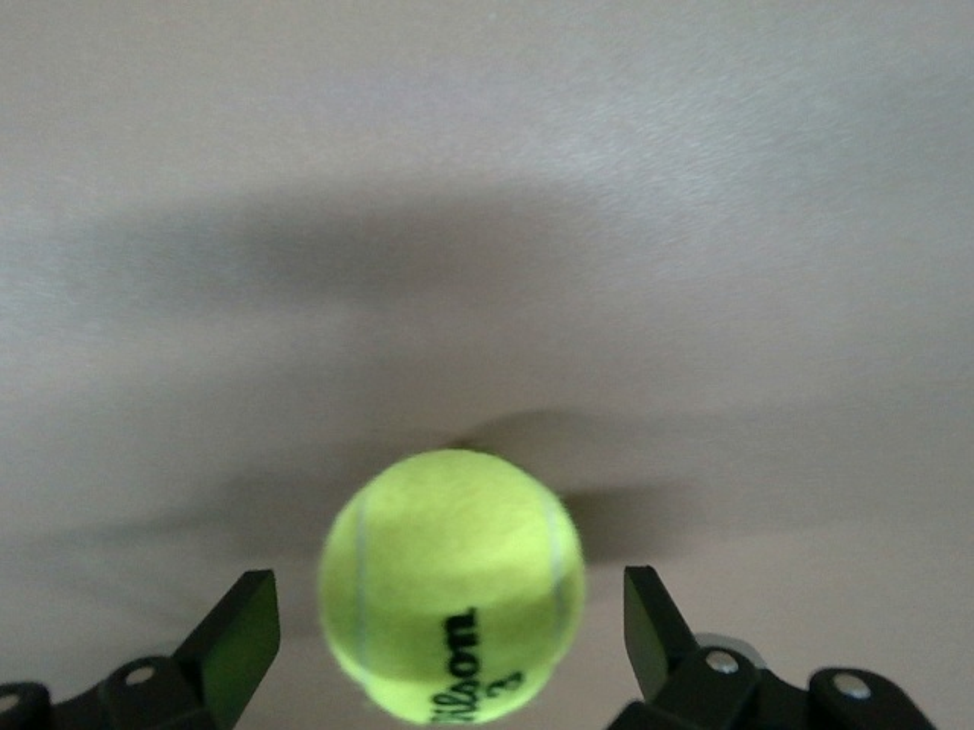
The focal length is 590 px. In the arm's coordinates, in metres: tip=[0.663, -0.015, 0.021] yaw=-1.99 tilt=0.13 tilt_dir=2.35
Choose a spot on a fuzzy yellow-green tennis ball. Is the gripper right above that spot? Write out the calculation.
Fuzzy yellow-green tennis ball: at (454, 580)
Spot straight below the gripper: (451, 581)
Offset right in the image ~ 0.004 m
Offset up in the image ~ 0.020 m
Image right, in the arm's axes = (cos(yaw), sin(yaw)) = (cos(-1.99), sin(-1.99)) = (-0.407, -0.913)
Image up, in the arm's axes = (-sin(yaw), cos(yaw)) = (0.913, -0.407)
Move = offset right * image right + offset up * image up = 0.004 * (-0.407, -0.913) + 0.020 * (0.913, -0.407) = (0.017, -0.012) m
New position = tip + move = (0.663, -0.015) + (0.017, -0.012) = (0.680, -0.027) m
Length of the move = sqrt(0.017**2 + (-0.012)**2) = 0.021 m
Lined up (within 0.02 m)? 0.021 >= 0.02, so no
